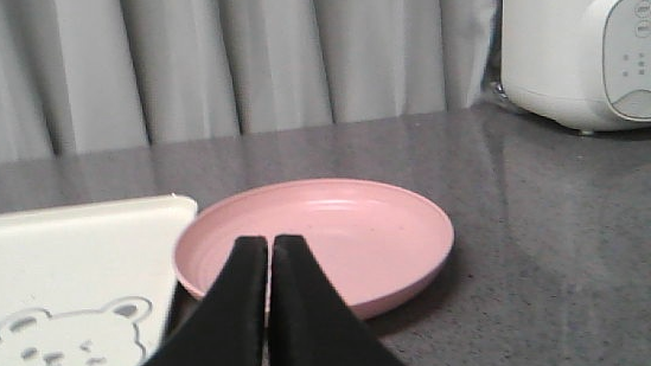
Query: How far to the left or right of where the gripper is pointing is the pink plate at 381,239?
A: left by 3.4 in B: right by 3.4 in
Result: B: right by 3.4 in
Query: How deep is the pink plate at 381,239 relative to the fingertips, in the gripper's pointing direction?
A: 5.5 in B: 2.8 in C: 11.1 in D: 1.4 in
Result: C: 11.1 in
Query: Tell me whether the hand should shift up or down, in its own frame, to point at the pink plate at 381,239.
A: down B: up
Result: A: down
